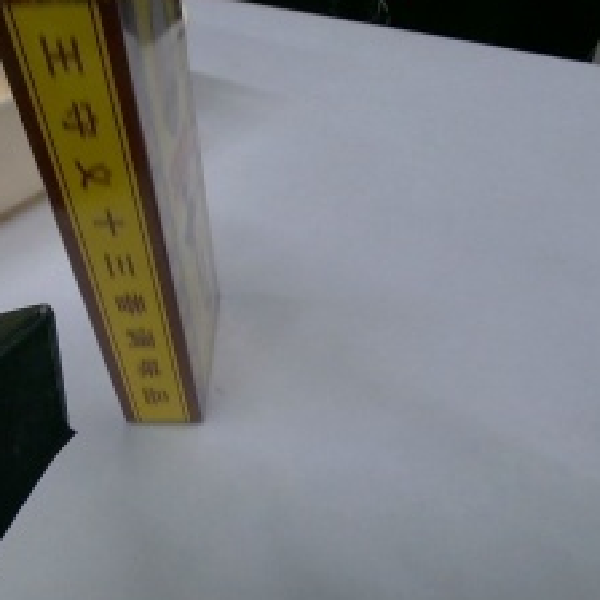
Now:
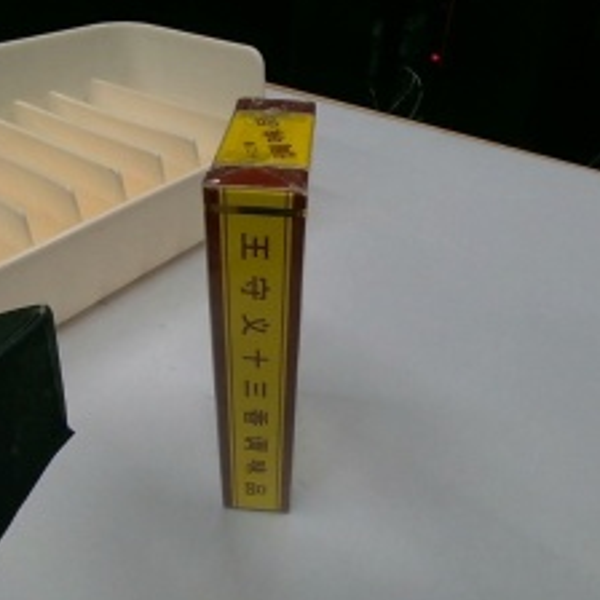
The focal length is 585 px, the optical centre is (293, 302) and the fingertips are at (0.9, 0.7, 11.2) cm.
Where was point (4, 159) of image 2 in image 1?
out of view
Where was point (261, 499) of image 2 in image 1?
[165, 409]
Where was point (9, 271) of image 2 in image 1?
out of view
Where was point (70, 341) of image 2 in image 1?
out of view
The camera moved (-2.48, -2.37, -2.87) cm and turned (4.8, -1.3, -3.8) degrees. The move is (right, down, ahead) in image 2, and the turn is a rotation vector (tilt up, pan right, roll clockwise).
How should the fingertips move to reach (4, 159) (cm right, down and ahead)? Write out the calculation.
In image 1: out of view, so can't triangulate
Depth ≈ 27.1 cm
Right of the camera = (x − centre x) × depth ÷ focal length = (4 − 293) × 27.1 ÷ 585 = -13.4 cm
Down from the camera = (y − centre y) × depth ÷ focal length = (159 − 302) × 27.1 ÷ 585 = -6.6 cm
From the fingertips = (right, down, depth) − fingertips = (-13.4, -6.6, 27.1) − (0.9, 0.7, 11.2) = (-14.3, -7.3, 15.9) cm
Is that point where the fingertips would close? no
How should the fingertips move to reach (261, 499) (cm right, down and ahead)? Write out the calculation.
In image 1: (165, 409)
Lens distortion: small
With the camera's turn undone = (165, 409) rotated by (-4.8, 1.3, 3.8) degrees = (168, 451)
Disparity in x = 168 − 261 = -93 px
Pixels from centre = 168 − 293 = -125 px
Depth = (focal length × move right − pixels from centre × move ahead) ÷ disparity = (585 × (-2.48) − (-125) × (-2.87)) ÷ (-93) = (-1450.8 − 358.75) ÷ (-93) = -1809.55 ÷ (-93) = 19.5 cm
Right of the camera = (x − centre x) × depth ÷ focal length = (261 − 293) × 19.5 ÷ 585 = -1.1 cm
Down from the camera = (y − centre y) × depth ÷ focal length = (499 − 302) × 19.5 ÷ 585 = 6.6 cm
From the fingertips = (right, down, depth) − fingertips = (-1.1, 6.6, 19.5) − (0.9, 0.7, 11.2) = (-2.0, 5.9, 8.3) cm
Is that point where the fingertips would close? no
